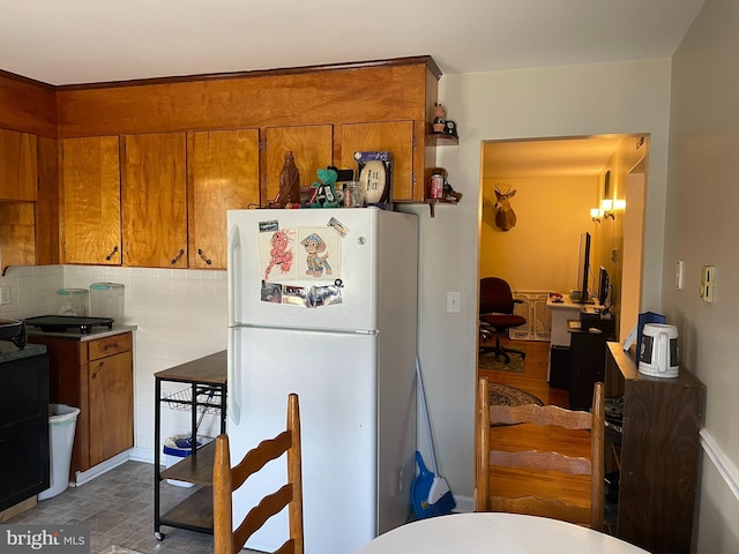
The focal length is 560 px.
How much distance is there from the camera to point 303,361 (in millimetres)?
2496

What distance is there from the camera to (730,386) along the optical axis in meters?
1.59

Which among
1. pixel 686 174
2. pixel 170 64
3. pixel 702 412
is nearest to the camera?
pixel 702 412

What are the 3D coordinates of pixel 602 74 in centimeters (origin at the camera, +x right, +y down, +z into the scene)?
(113, -99, 274)

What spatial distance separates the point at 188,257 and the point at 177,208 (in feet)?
0.96

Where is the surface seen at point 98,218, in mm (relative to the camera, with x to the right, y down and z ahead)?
(-1620, -349, 3371)

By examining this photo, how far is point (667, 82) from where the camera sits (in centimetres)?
265

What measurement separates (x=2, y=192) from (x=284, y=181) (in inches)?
64.0

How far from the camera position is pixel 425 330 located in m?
3.07

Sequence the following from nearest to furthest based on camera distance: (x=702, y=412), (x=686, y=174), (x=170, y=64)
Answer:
(x=702, y=412) < (x=686, y=174) < (x=170, y=64)

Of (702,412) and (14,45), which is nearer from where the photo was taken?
(702,412)

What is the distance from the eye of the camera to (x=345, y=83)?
2.81m

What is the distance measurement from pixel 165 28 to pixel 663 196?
2.35m

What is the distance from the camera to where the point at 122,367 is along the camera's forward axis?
355 centimetres

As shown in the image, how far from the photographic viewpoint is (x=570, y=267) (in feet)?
26.7

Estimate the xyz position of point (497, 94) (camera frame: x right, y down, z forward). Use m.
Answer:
(0.65, -0.94, 2.89)

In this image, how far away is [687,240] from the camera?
7.19 feet

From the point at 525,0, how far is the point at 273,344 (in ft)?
5.62

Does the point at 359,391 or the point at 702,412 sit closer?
the point at 702,412

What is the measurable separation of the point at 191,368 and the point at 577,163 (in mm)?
5115

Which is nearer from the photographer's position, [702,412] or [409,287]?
[702,412]

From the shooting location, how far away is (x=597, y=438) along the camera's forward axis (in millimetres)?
1723

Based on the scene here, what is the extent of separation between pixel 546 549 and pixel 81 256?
3111 mm
